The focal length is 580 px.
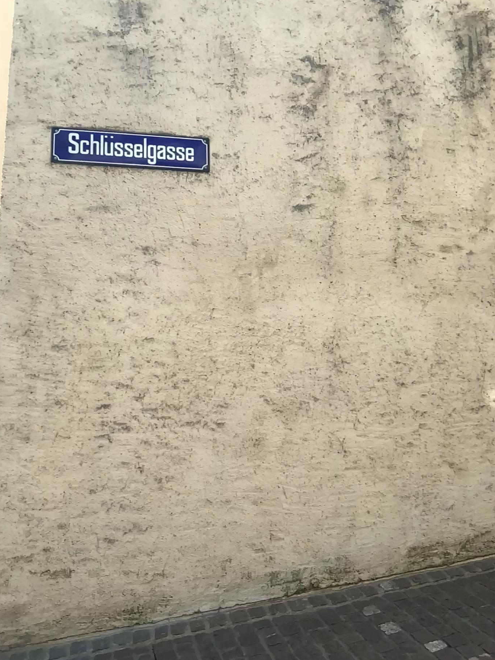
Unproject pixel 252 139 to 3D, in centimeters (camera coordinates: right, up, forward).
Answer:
(3, 117, 355)

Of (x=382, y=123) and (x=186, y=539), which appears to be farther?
(x=382, y=123)

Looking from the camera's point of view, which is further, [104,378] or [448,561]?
[448,561]

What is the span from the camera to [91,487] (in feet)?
10.1

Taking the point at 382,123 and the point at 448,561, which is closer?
the point at 448,561

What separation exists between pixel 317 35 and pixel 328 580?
3.33 metres

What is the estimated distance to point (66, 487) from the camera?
3.07 metres

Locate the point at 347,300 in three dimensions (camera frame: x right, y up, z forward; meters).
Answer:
(0.61, 0.18, 3.53)

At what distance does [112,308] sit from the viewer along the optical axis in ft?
10.6

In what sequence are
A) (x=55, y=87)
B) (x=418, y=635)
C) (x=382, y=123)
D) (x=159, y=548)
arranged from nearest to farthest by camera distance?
(x=418, y=635), (x=159, y=548), (x=55, y=87), (x=382, y=123)

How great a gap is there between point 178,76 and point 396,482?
2.76m

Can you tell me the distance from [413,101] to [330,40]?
0.66m

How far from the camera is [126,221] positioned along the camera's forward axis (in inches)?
131

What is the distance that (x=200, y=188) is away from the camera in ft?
11.3

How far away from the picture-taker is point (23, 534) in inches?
118

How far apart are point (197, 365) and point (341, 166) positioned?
1540 mm

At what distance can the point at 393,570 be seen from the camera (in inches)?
133

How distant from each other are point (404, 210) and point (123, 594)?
2.76m

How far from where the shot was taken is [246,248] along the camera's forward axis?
3443mm

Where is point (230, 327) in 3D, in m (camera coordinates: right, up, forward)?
(-0.10, 0.02, 3.37)

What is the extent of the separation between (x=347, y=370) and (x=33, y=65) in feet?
8.34

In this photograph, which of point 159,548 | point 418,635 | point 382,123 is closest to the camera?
point 418,635

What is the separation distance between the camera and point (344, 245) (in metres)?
3.56
